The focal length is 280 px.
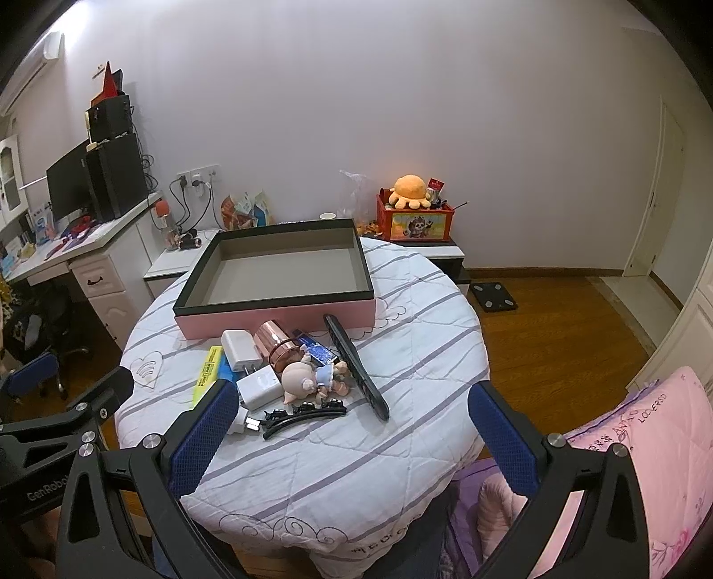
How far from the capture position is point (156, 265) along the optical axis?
41.99 inches

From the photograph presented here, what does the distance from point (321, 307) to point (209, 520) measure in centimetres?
28.6

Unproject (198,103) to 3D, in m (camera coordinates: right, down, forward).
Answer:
(-0.716, -0.939, 0.872)

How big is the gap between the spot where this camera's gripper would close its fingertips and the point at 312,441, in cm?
16.3

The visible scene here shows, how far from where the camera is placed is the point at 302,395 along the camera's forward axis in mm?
280

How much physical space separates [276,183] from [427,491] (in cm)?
132.3

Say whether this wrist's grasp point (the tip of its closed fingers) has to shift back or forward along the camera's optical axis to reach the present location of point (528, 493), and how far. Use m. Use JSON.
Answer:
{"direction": "back", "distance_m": 0.076}

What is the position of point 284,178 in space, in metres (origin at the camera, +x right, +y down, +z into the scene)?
(-0.321, -0.605, 1.192)

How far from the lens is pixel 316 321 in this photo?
0.362 meters

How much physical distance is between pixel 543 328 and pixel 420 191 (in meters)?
1.076

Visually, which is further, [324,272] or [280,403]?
[324,272]

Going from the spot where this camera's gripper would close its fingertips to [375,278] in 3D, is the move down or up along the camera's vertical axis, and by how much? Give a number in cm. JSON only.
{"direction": "up", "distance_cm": 8.2}

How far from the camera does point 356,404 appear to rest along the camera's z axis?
28.5cm

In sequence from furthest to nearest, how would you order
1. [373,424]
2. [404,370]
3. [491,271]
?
1. [491,271]
2. [404,370]
3. [373,424]

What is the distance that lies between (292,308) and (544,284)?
2.011 meters

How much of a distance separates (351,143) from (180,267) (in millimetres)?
957

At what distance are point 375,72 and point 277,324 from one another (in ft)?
3.967

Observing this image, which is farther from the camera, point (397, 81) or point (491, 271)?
point (491, 271)

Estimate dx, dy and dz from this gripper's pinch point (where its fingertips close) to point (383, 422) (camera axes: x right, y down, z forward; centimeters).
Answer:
(3.2, 8.5, 13.7)

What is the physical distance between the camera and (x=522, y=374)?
111.8 cm

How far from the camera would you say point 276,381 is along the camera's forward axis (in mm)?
288

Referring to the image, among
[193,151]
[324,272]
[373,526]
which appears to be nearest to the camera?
[373,526]

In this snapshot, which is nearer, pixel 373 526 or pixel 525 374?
pixel 373 526

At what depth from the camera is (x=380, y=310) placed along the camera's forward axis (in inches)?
15.79

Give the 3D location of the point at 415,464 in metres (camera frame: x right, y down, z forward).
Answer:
(0.061, 0.154, 0.229)

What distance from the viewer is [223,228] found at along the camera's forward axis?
130.5 centimetres

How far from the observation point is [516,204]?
135.5 centimetres
